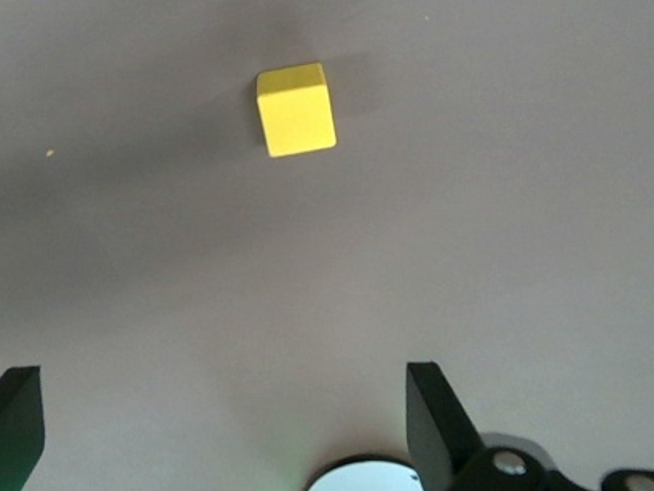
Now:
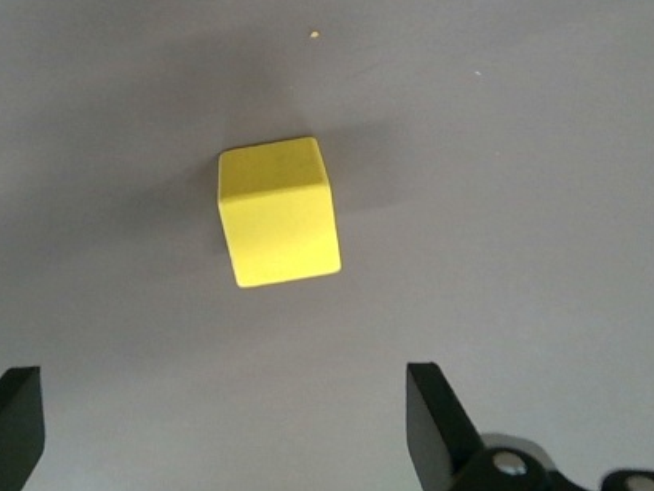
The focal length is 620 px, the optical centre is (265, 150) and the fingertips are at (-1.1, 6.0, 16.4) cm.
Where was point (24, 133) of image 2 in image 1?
[128, 65]
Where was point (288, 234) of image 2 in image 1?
[301, 118]
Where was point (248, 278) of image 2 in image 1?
[276, 150]
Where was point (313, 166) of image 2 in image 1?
[318, 77]
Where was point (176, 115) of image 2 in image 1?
[229, 49]
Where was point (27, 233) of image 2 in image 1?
[130, 131]
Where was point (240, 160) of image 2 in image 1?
[270, 76]
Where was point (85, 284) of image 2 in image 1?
[167, 167]
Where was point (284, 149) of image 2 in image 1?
[300, 69]
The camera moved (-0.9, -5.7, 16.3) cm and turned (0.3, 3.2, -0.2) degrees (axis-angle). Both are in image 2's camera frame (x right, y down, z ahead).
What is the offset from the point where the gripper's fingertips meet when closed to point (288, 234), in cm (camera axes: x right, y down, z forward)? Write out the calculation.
Match in image 1: (301, 118)
Lens distortion: small
With the camera's turn undone = (301, 118) rotated by (-0.3, -3.2, 0.2) degrees = (266, 121)
Parallax in y = 121 - 234 = -113 px
Pixels from centre = 121 - 150 = -29 px
Depth = (focal length · move down - pixels from centre · move ahead) / parallax = (620 · (-5.7) - (-29) · 16.3) / (-113) = (-3534 - (-472.7)) / (-113) = -3061.3 / (-113) = 27.1 cm
Right of the camera = (x - centre x) · depth / focal length = (288 - 265) · 27.1 / 620 = 1.0 cm
Down from the camera = (y - centre y) · depth / focal length = (234 - 150) · 27.1 / 620 = 3.7 cm
From the fingertips = (right, down, depth) - fingertips = (1.0, 3.7, 27.1) - (-1.1, 6.0, 16.4) = (2.1, -2.3, 10.7) cm
Between the fingers? no
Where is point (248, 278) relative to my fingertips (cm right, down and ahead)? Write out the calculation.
Match in image 1: (276, 150)
Lens distortion: small
With the camera's turn undone = (276, 150) rotated by (-0.3, -3.2, 0.2) degrees = (241, 153)
Parallax in y = 153 - 278 = -125 px
Pixels from centre = 153 - 150 = 3 px
Depth = (focal length · move down - pixels from centre · move ahead) / parallax = (620 · (-5.7) - 3 · 16.3) / (-125) = (-3534 - 48.9) / (-125) = -3582.9 / (-125) = 28.7 cm
Right of the camera = (x - centre x) · depth / focal length = (248 - 265) · 28.7 / 620 = -0.8 cm
Down from the camera = (y - centre y) · depth / focal length = (278 - 150) · 28.7 / 620 = 5.9 cm
From the fingertips = (right, down, depth) - fingertips = (-0.8, 5.9, 28.7) - (-1.1, 6.0, 16.4) = (0.3, -0.1, 12.3) cm
Between the fingers? no
